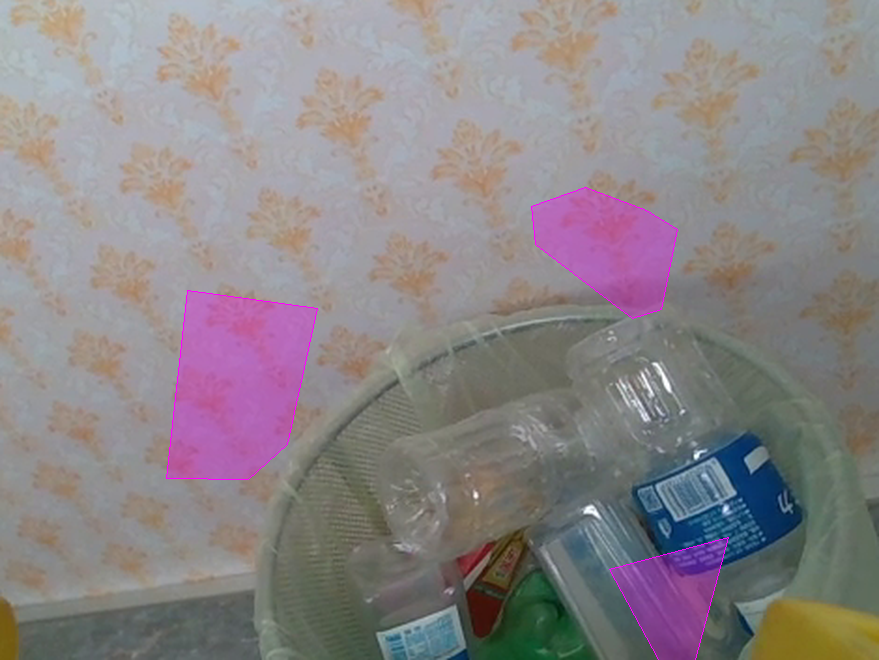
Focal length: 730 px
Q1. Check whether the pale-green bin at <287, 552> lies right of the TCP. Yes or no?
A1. No

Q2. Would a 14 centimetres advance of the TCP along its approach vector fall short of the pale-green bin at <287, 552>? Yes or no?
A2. Yes

